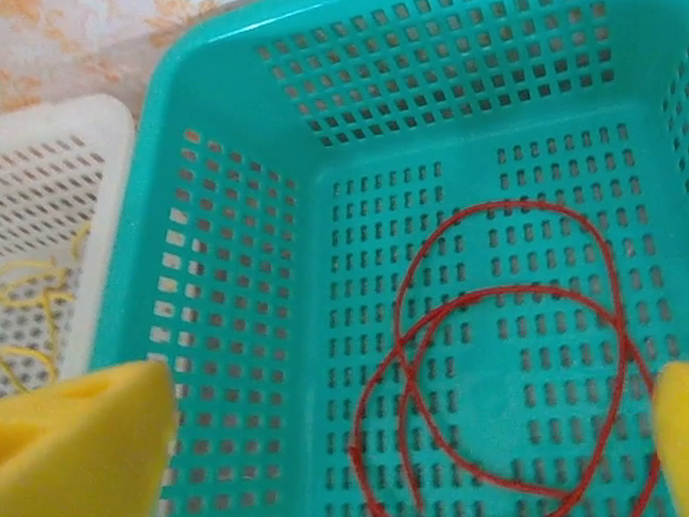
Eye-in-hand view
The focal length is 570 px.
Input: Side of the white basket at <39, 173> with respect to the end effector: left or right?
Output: left
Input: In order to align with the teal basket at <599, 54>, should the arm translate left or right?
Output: right
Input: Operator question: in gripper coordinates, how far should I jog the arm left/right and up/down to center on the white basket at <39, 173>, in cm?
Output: 21.8cm left and 6.9cm down
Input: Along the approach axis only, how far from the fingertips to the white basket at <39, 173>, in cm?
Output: 22.6cm
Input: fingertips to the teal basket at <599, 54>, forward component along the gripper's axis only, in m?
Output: 0.204m
